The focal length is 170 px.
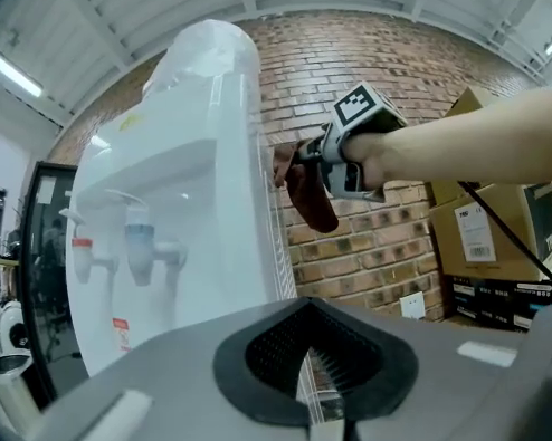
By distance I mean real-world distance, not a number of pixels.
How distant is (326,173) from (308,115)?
0.480 meters

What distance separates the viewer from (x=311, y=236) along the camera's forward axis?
51.4cm

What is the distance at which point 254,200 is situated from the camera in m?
0.132

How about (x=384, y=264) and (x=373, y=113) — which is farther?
(x=384, y=264)

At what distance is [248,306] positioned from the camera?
0.110 m

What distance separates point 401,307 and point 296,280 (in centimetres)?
35.4

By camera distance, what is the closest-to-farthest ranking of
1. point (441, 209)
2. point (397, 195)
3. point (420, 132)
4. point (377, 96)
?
1. point (420, 132)
2. point (377, 96)
3. point (441, 209)
4. point (397, 195)

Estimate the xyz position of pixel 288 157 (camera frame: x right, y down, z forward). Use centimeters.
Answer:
(2.1, -11.5, 29.6)

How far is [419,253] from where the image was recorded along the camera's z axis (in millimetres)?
427

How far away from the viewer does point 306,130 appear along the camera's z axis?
1.897 feet

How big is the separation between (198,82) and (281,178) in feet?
0.636

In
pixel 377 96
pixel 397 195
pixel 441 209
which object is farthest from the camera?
pixel 397 195

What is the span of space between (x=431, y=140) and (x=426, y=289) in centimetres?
54.4

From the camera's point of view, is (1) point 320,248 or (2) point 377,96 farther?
(1) point 320,248

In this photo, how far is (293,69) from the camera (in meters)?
0.654

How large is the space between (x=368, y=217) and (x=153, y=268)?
53.6cm

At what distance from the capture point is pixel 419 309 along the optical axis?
38.9cm

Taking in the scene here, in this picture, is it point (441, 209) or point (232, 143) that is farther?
point (441, 209)

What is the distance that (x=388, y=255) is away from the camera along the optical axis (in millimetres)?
452

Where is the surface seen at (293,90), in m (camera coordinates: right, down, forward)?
(0.056, -0.570, 0.626)

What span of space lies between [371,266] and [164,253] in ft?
1.699

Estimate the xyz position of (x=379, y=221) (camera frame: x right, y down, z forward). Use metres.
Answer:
(0.329, 0.005, 0.475)

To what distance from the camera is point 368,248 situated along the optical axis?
1.544 ft
